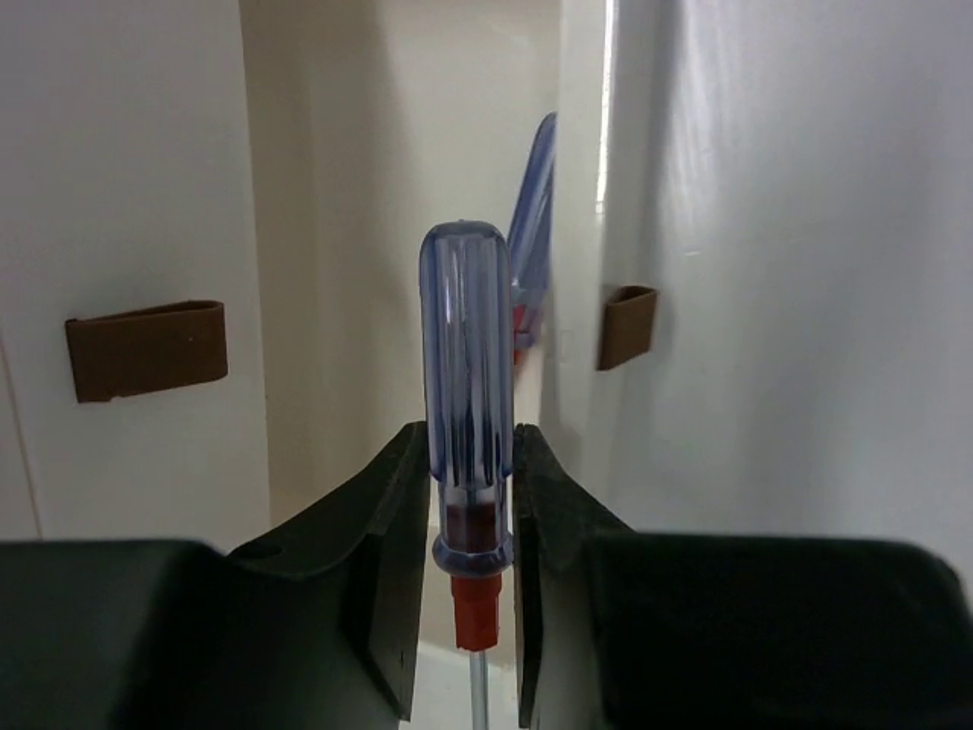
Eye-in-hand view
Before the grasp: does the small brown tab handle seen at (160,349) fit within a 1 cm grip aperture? No
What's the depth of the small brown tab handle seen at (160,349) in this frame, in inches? 5.8
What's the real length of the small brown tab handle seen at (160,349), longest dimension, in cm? 3.6
